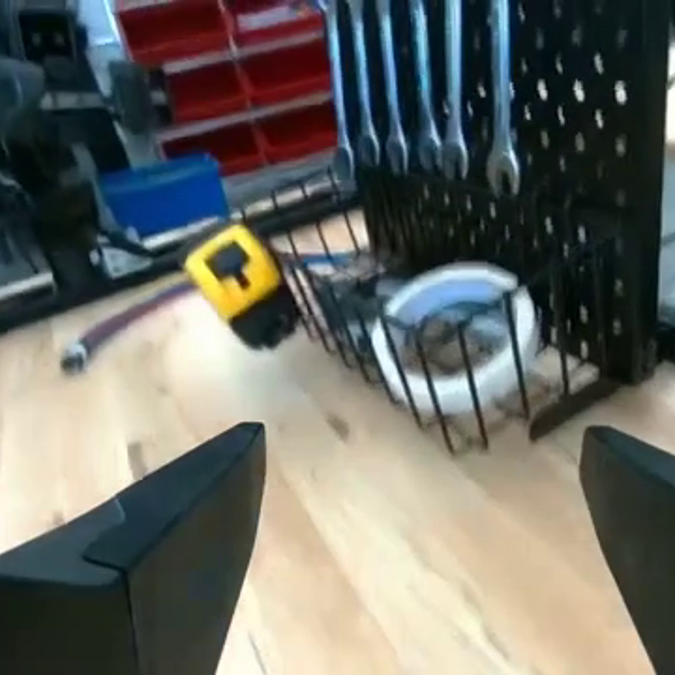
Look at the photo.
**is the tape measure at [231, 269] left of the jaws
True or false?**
True

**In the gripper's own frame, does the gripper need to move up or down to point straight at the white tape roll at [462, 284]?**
Down

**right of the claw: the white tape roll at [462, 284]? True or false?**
True

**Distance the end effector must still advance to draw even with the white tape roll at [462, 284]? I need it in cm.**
Roughly 28.6 centimetres

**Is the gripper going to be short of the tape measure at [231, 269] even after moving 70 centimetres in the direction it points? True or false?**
False

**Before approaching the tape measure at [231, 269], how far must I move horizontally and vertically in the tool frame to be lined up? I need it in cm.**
Left 10.1 centimetres; down 4.1 centimetres

